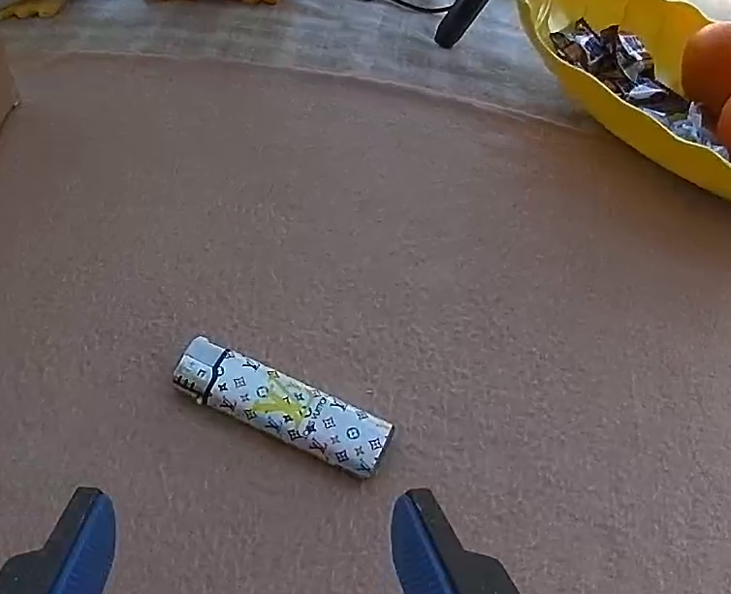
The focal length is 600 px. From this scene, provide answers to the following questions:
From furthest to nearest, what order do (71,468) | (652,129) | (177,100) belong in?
(177,100), (652,129), (71,468)

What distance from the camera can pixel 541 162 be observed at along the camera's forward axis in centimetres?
32.5

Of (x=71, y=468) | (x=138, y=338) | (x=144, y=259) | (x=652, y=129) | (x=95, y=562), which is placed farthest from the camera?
(x=652, y=129)

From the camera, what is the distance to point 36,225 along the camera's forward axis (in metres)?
0.256

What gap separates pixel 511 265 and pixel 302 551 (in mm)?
160

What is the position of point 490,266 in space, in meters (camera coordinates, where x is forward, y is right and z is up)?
(0.274, 0.058, 0.014)

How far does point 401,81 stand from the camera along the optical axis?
35.4 cm

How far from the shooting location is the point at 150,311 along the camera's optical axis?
23.7 centimetres

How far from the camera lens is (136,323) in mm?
233

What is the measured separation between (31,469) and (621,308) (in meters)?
0.267

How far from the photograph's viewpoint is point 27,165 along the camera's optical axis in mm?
278

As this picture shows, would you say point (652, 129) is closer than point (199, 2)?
Yes

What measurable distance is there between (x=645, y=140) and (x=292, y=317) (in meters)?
0.217

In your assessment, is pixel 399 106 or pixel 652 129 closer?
pixel 652 129

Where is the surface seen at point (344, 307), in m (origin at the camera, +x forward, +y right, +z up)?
(0.251, -0.009, -0.004)

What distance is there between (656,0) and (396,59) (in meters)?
0.230

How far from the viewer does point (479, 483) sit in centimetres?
21.5

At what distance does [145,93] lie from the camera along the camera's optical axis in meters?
0.321

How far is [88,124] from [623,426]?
310mm

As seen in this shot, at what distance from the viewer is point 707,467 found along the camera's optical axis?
0.231 metres

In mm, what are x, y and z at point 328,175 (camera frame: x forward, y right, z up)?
(295, -17, 60)

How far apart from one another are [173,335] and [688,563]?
235 millimetres

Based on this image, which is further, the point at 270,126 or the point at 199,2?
the point at 199,2
